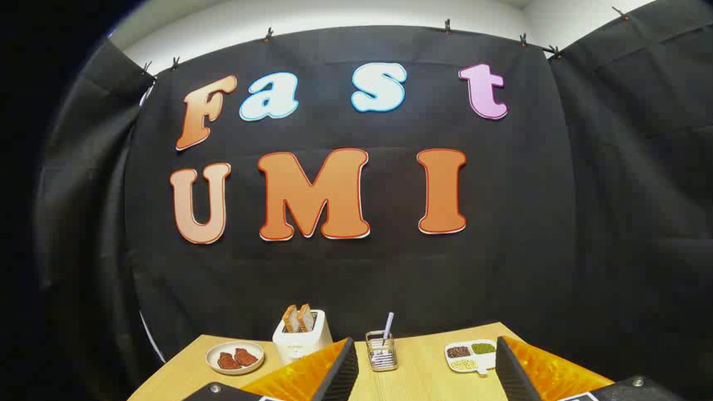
the white toaster at [301, 341] depth (inches):
19.5
estimated depth of the surface at [395, 293] (inches):
29.7
the divided white dish at [471, 356] depth from viewpoint (inches):
20.5
deeper object, the surface at [401, 83] vs the surface at [650, 262]:
surface at [401, 83]
camera range to the surface at [351, 74] (inches):
33.9
distance from camera to the surface at [395, 126] (inches):
32.3
range to the surface at [391, 219] (inches):
30.8
